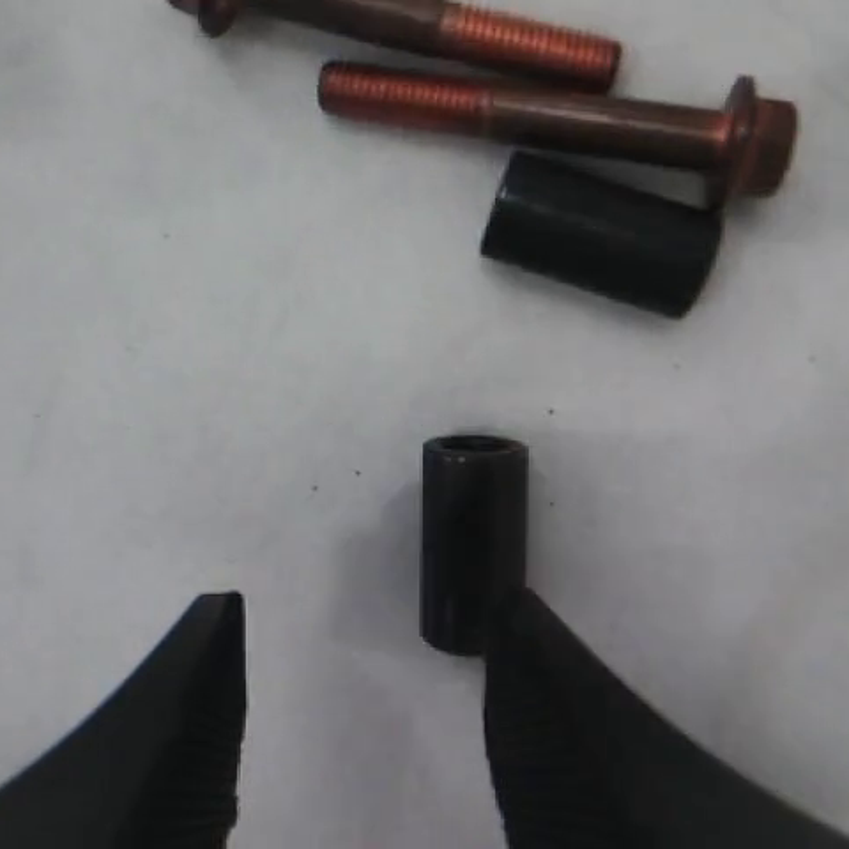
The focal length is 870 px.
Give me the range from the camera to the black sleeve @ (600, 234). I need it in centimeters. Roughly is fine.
Roughly 13 cm.

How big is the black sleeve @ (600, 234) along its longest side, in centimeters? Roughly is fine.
Roughly 3 cm.

